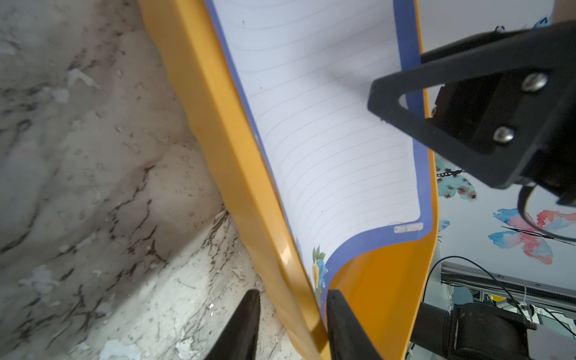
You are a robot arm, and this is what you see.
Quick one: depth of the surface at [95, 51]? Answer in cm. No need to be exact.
9 cm.
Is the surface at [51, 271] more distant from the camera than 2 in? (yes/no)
Yes.
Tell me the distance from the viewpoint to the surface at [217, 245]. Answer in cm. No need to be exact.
13 cm.
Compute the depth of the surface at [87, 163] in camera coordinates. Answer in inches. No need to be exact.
3 in.
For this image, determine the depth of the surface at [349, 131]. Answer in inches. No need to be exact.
5 in.
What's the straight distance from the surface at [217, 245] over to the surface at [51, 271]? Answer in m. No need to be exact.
0.07 m.
